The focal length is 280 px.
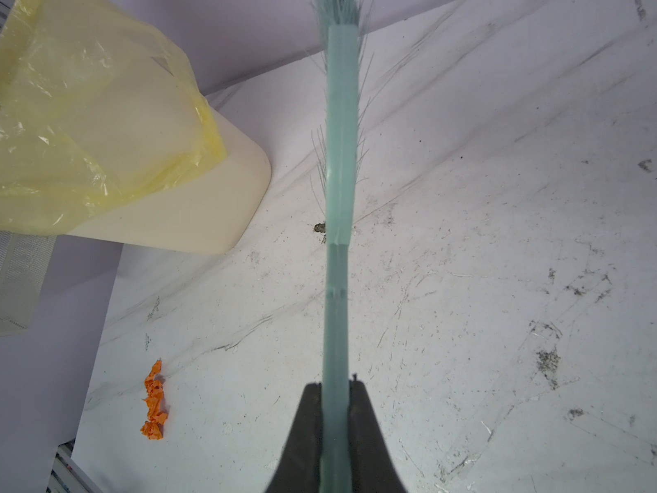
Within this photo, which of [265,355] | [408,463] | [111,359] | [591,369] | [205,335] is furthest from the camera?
[111,359]

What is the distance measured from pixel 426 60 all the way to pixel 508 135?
0.461 feet

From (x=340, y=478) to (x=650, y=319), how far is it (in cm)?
27.0

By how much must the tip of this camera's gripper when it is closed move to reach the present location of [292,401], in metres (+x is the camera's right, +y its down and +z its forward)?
(-0.043, 0.126, 0.242)

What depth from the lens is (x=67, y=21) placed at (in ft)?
0.66

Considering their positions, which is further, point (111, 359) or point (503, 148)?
point (111, 359)

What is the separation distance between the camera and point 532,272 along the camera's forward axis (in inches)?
9.62

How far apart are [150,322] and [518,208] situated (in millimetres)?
591

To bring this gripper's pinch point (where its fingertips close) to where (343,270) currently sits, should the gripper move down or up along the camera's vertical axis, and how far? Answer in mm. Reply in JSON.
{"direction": "up", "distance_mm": 40}

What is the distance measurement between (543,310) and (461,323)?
66 mm

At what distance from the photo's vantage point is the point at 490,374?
0.808 feet

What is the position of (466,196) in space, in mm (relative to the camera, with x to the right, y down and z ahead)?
(142, -48, 283)

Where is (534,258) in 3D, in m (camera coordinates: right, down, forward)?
(0.185, 0.010, 0.245)

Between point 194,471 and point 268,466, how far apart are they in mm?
137

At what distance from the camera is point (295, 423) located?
76 millimetres

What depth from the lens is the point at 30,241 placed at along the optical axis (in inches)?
17.03

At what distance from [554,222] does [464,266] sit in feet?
0.27

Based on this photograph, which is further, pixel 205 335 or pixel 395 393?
pixel 205 335

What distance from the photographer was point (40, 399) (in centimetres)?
57.0

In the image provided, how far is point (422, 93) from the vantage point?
32.9 cm

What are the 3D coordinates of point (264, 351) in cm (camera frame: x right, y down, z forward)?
(-8.5, 12.9, 37.3)

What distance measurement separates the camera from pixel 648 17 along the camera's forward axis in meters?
0.23

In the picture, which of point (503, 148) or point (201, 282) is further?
point (201, 282)

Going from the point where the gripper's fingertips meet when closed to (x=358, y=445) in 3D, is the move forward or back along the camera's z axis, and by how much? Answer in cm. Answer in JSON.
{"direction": "back", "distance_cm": 2.8}

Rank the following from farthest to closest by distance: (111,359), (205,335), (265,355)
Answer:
(111,359), (205,335), (265,355)

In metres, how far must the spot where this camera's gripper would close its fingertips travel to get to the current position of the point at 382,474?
0.04

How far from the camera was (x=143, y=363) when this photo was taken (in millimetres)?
502
